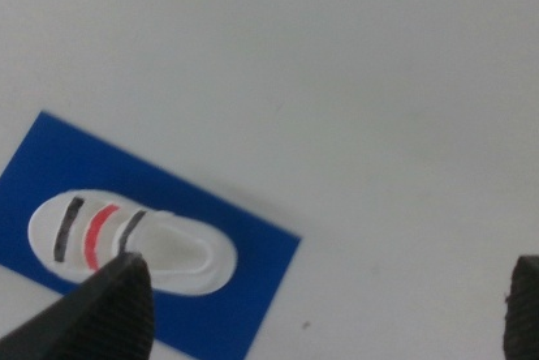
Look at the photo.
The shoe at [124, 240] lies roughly 0.283 metres from the fingertips.
